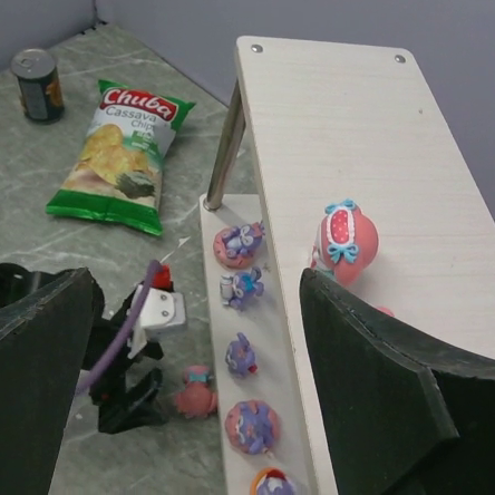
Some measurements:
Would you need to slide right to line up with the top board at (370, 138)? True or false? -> true
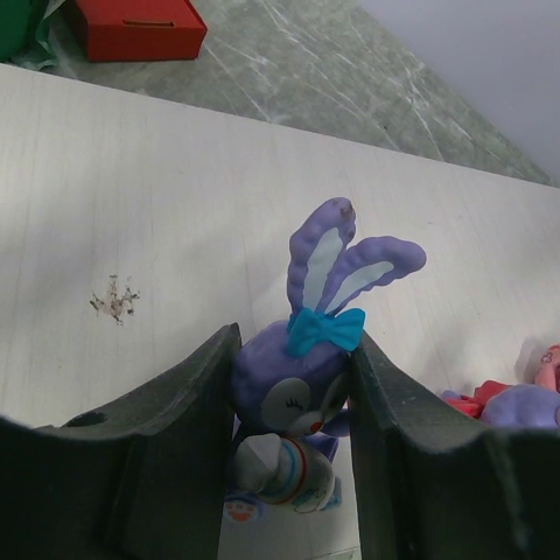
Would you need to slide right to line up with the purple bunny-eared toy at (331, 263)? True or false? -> true
